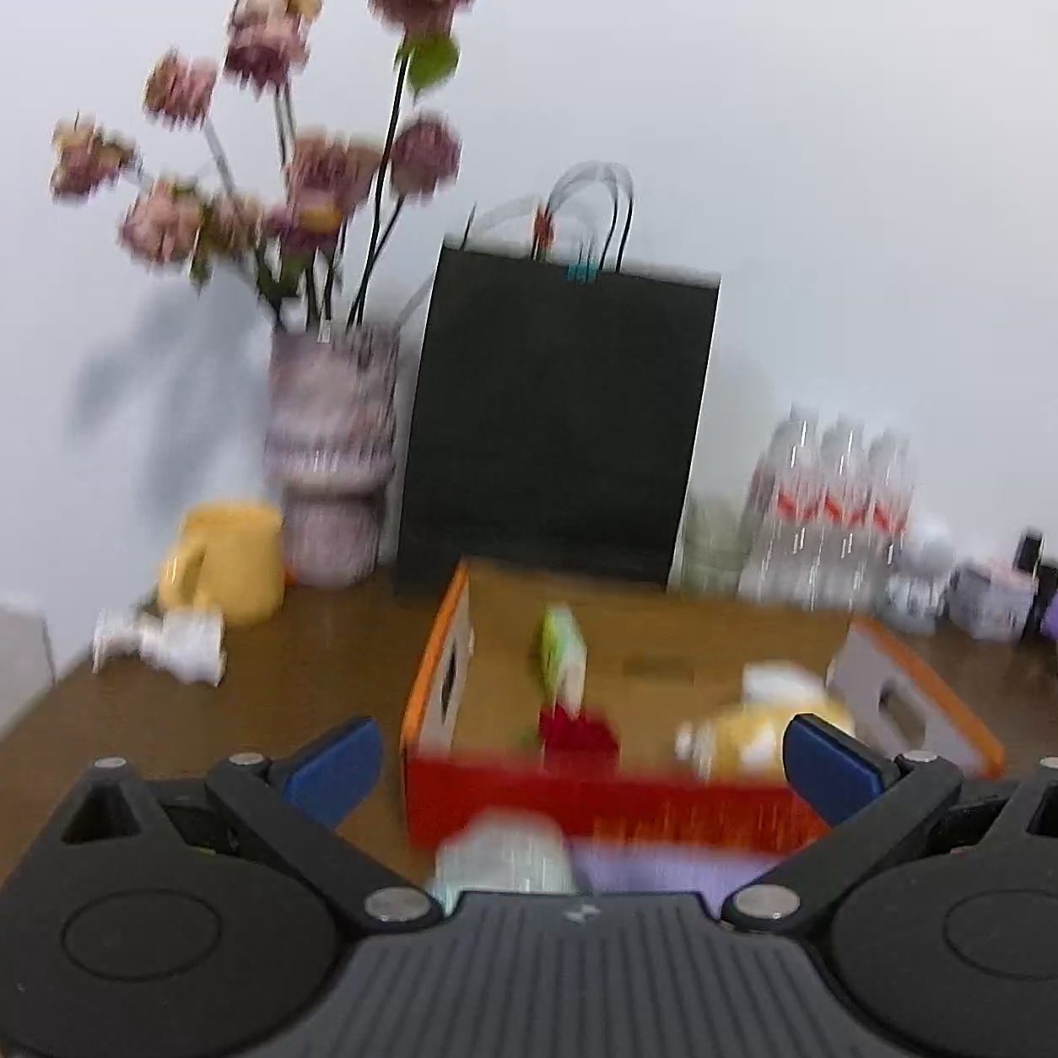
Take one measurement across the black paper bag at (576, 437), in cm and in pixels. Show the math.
Physical span: about 25.2 cm
Edge pixels: (413, 413), (692, 455)
Span in the image = sqrt((692 - 413)^2 + (455 - 413)^2) = 282 px
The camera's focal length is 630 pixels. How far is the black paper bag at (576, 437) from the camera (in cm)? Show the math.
Distance = focal length * physical span / span in the image = 630 * 25.2 / 282 = 56.3 cm
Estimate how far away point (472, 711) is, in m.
0.417
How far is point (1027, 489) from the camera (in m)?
0.740
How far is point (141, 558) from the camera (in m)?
0.652
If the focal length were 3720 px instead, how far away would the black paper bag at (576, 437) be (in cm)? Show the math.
Distance = focal length * physical span / span in the image = 3720 * 25.2 / 282 = 332.4 cm
